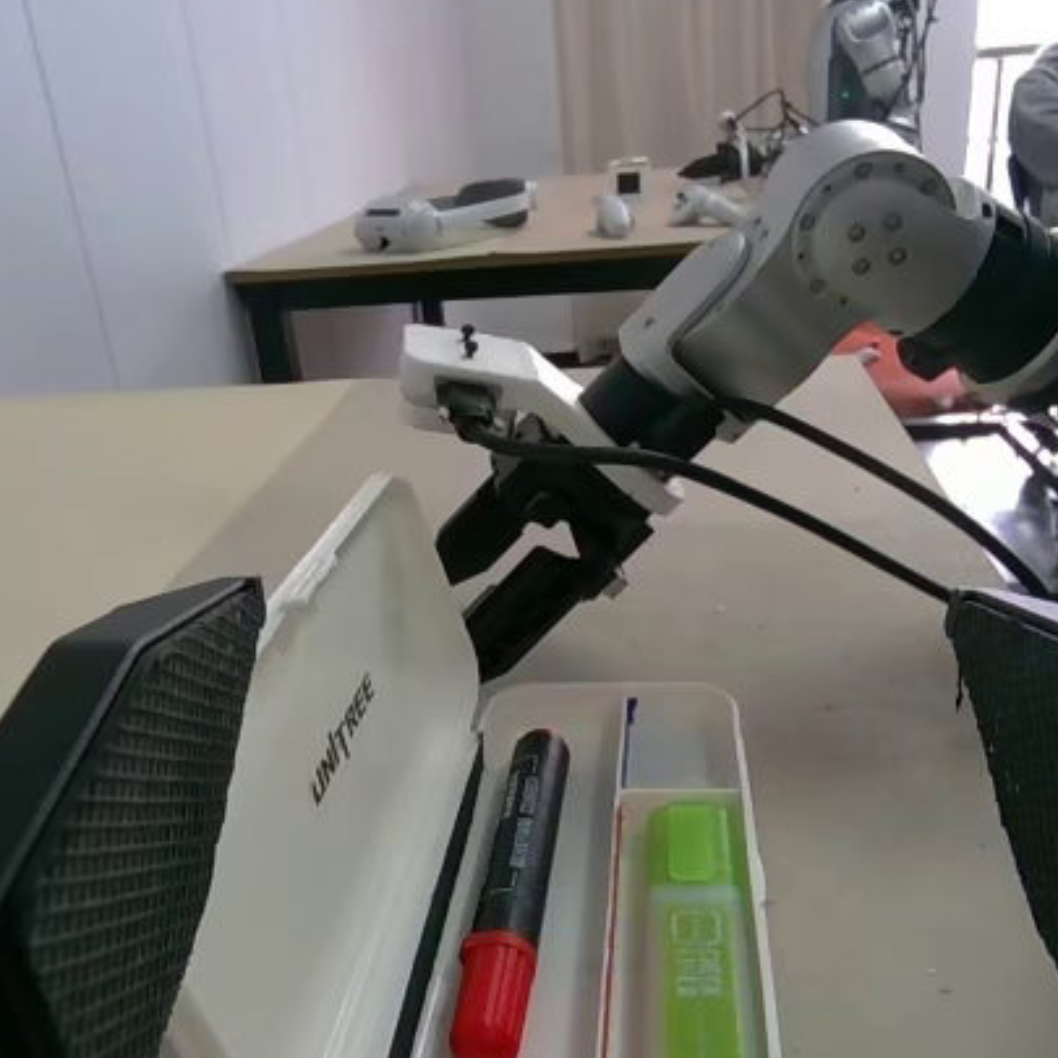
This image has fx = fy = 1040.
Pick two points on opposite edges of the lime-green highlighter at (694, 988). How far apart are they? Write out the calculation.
Physical size ≈ 2.4 cm
Endpoints: (649, 988), (753, 988)
Size in the image = 753 − 649 = 104 px
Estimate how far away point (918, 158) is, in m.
0.31
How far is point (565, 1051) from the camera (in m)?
0.23
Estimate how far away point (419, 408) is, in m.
0.36
